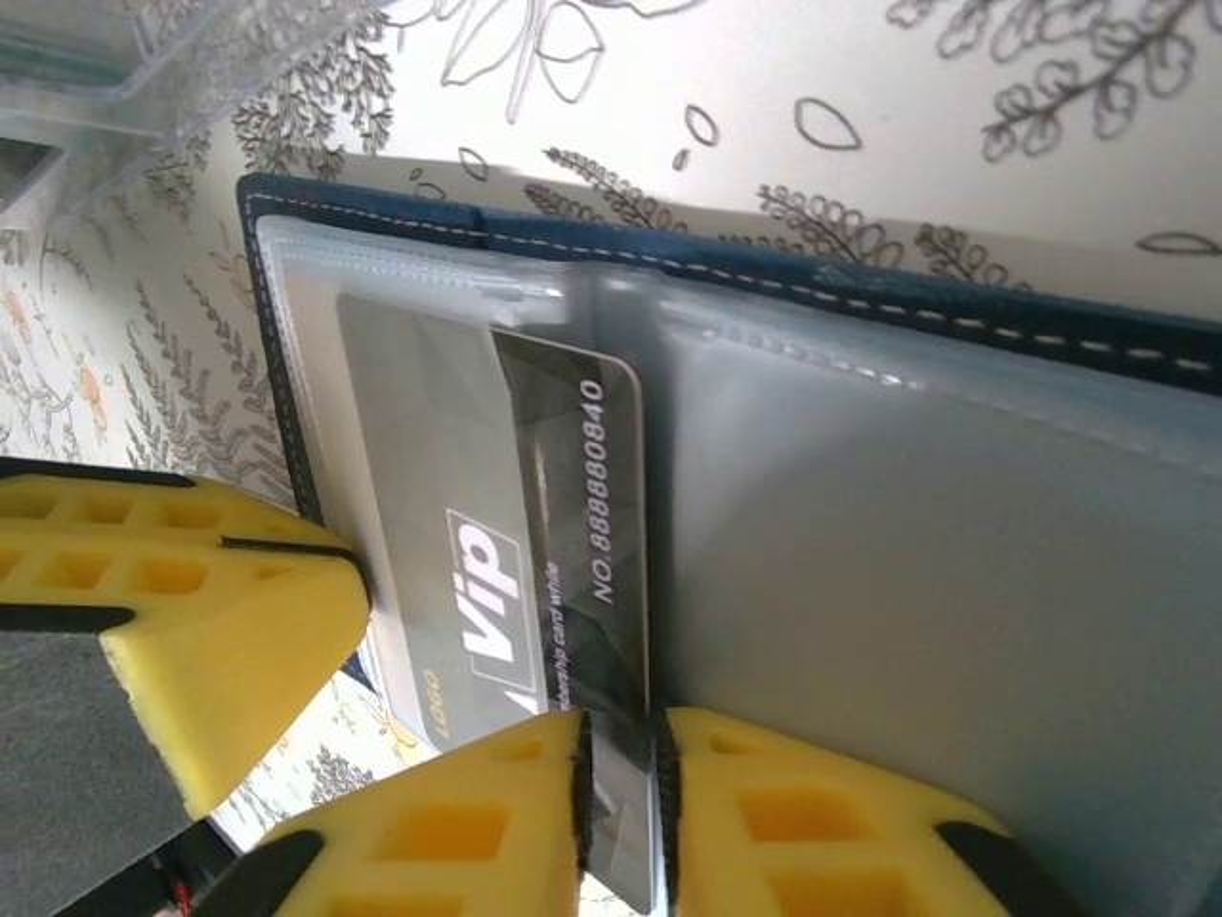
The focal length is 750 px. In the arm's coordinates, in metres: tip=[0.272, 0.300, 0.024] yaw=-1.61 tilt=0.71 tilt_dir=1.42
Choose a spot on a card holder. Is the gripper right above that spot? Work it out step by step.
Card holder: at (955, 575)
Where the gripper would land: (631, 737)
Error right in the image ≈ 0.035 m
Error up in the image ≈ 0.035 m
Image right, in the arm's axes = (cos(yaw), sin(yaw)) = (cos(-1.61), sin(-1.61)) = (-0.039, -0.999)
Image up, in the arm's axes = (-sin(yaw), cos(yaw)) = (0.999, -0.039)
Move = error right × image right + error up × image up = 0.035 × (-0.039, -0.999) + 0.035 × (0.999, -0.039) = (0.034, -0.036) m
Target = tip + move = (0.272, 0.300) + (0.034, -0.036) = (0.306, 0.264) m
Length of the move = √(0.034² + (-0.036)²) = 0.050 m
Lined up (within 0.02 m)? 0.050 ≥ 0.02, so no
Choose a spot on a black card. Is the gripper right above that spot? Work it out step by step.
Black card: at (575, 505)
Where the gripper would land: (631, 737)
Error right in the image ≈ -0.006 m
Error up in the image ≈ 0.032 m
Image right, in the arm's axes = (cos(yaw), sin(yaw)) = (cos(-1.61), sin(-1.61)) = (-0.039, -0.999)
Image up, in the arm's axes = (-sin(yaw), cos(yaw)) = (0.999, -0.039)
Move = error right × image right + error up × image up = -0.006 × (-0.039, -0.999) + 0.032 × (0.999, -0.039) = (0.032, 0.005) m
Target = tip + move = (0.272, 0.300) + (0.032, 0.005) = (0.304, 0.305) m
Length of the move = √(0.032² + 0.005²) = 0.032 m
Lined up (within 0.02 m)? 0.032 ≥ 0.02, so no
